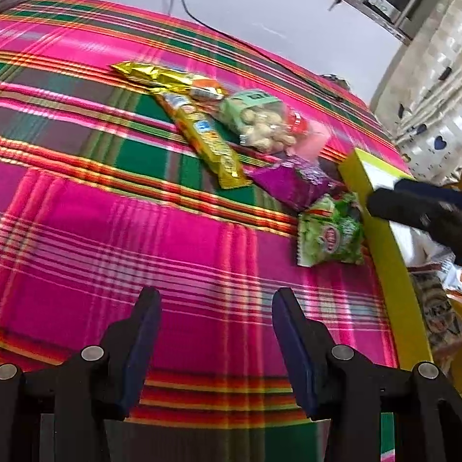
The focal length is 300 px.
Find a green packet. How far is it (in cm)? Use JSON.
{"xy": [331, 231], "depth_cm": 20.7}
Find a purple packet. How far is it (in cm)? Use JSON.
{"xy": [295, 181], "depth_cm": 22.6}
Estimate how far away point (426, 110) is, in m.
0.688
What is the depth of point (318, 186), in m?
0.219
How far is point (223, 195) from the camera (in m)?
0.228
